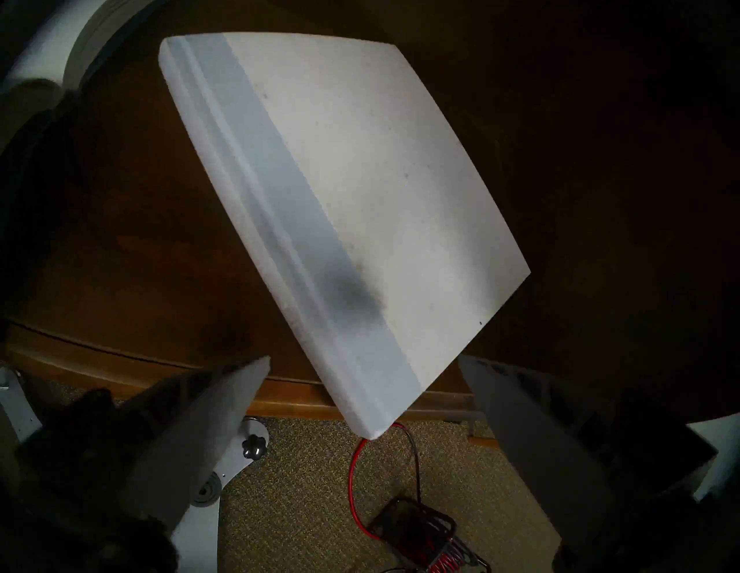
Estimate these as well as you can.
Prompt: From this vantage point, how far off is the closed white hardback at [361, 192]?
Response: 15.6 cm

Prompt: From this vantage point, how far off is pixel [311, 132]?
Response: 15.0 cm

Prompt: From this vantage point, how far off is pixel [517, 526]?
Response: 117.9 cm

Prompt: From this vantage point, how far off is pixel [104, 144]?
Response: 11.1 cm

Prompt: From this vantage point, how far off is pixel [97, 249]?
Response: 10.4 cm

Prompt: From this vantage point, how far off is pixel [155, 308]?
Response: 11.2 cm

